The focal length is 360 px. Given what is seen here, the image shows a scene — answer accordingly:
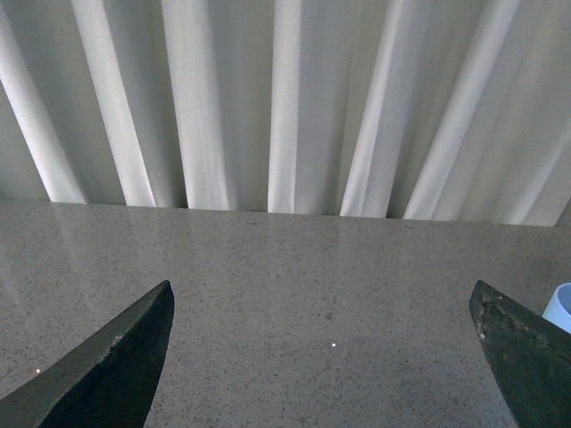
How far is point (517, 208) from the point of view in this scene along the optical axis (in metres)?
0.653

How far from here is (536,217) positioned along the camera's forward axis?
65.9 cm

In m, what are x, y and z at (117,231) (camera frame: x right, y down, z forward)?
(-0.291, 0.021, 0.616)

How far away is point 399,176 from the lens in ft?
2.123

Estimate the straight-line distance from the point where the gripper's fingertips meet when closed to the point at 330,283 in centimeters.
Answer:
42.0

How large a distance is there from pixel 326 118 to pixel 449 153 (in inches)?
8.22

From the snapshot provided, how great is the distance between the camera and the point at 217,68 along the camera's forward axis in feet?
1.729

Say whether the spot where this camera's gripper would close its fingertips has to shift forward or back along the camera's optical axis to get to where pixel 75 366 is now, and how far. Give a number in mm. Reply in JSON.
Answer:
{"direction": "back", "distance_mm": 35}

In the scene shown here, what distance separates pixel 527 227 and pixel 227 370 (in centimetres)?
59.6

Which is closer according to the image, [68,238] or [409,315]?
[409,315]

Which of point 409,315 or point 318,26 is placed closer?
point 409,315

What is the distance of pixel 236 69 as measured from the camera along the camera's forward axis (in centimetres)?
55.5

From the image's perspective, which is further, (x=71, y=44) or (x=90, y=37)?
(x=71, y=44)

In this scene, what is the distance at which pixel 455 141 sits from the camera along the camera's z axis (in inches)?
22.29

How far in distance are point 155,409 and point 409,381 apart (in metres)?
0.265

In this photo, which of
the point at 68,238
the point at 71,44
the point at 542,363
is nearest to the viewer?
the point at 542,363

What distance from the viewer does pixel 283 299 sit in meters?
0.483

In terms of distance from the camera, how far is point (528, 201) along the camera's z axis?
0.636 meters

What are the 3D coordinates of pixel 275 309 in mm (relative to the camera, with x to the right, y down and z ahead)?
(-13, 119, 466)

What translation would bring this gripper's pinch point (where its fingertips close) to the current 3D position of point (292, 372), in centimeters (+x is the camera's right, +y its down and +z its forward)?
(-0.1, 14.6, 28.6)

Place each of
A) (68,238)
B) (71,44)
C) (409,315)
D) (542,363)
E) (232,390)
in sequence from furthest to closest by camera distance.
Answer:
(68,238), (71,44), (409,315), (232,390), (542,363)

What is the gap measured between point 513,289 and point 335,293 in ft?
0.851

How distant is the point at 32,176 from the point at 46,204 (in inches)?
2.34

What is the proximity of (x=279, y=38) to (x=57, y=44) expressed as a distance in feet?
1.153

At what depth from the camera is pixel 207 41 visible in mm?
500

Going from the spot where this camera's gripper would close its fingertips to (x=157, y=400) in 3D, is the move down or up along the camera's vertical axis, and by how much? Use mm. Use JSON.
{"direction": "down", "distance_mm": 162}

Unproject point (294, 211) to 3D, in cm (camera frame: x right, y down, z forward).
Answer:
(1.9, -1.4, 67.7)
